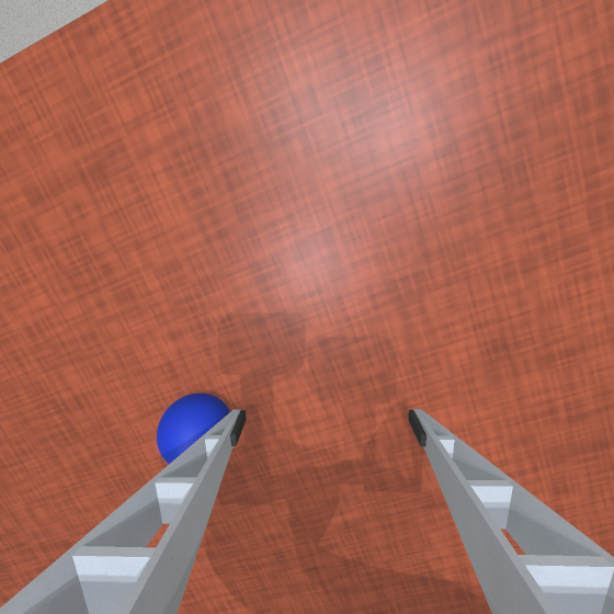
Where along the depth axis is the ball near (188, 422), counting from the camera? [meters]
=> approximately 0.117 m
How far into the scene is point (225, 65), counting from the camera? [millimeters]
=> approximately 112 mm
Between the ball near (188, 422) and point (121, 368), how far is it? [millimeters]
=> approximately 52 mm
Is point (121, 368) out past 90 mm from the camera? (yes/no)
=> yes
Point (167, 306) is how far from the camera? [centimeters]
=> approximately 13.4 cm
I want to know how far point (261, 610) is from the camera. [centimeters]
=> approximately 17.1 cm
